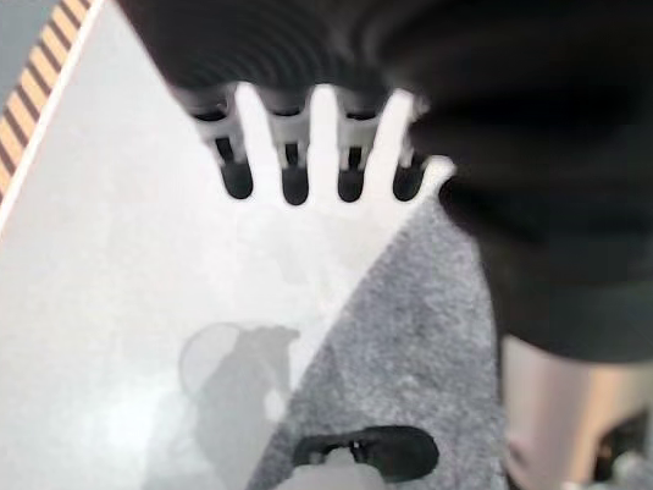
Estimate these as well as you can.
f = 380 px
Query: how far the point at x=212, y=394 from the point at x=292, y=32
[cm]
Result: approximately 59.6 centimeters
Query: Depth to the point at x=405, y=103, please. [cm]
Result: approximately 78.7 centimeters
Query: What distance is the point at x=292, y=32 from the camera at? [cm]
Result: approximately 6.7 centimeters
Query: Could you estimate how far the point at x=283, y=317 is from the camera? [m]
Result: approximately 0.616 meters
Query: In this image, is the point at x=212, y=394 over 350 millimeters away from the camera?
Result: yes
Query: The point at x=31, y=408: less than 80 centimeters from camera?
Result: yes
